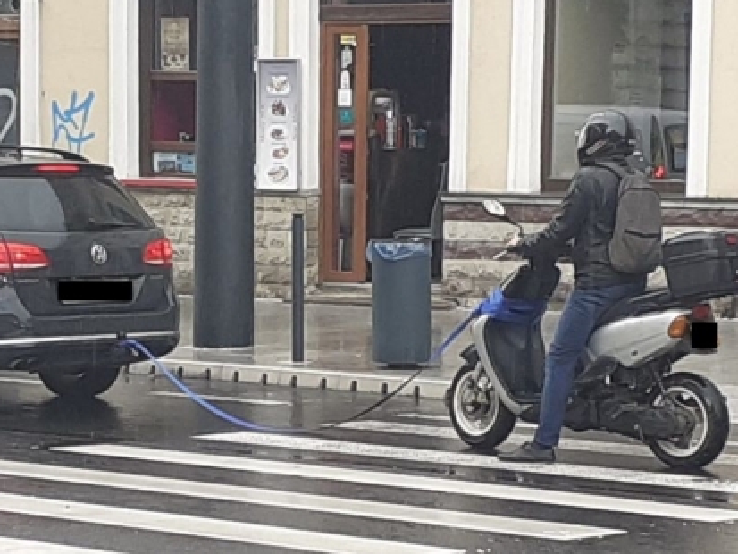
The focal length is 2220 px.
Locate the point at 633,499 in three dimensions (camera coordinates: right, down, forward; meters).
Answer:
(1.22, 1.02, 10.21)

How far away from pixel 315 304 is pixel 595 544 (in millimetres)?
12150

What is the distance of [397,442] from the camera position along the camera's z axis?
1234cm

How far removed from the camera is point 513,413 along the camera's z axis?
38.3ft

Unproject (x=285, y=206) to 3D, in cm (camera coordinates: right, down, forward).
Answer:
(-80, -67, 2126)

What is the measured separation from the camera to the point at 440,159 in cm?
2109

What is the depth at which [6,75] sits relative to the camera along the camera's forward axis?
23.0m

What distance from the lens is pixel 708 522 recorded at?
9.55m

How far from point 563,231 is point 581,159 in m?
0.42

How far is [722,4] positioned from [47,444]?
9.10 metres

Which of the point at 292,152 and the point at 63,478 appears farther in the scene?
the point at 292,152

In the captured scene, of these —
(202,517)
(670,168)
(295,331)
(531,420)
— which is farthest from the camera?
(670,168)

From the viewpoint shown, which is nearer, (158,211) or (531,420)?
(531,420)

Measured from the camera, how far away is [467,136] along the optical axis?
20394 mm

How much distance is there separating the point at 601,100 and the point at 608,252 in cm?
920

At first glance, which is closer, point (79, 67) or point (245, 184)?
point (245, 184)

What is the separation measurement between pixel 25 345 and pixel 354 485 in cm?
317

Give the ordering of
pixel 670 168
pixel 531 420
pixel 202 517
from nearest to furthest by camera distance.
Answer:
pixel 202 517
pixel 531 420
pixel 670 168

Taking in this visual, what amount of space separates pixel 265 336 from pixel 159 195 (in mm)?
4213

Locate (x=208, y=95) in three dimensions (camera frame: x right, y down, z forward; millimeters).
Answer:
(-1235, -1392, 17102)

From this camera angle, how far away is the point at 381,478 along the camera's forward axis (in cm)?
1084

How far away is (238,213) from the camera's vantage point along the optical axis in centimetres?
1711

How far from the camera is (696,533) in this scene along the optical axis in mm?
9262
